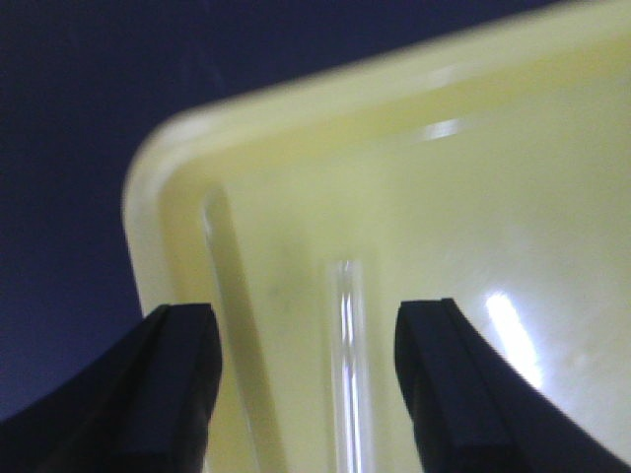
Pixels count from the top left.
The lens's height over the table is 22.0 centimeters.
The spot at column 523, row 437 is 14.9 centimeters above the table.
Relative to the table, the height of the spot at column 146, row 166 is 3.0 centimeters.
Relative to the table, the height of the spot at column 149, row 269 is 2.8 centimeters.
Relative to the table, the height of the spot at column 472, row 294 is 0.0 centimeters.
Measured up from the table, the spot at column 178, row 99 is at 0.0 centimeters.
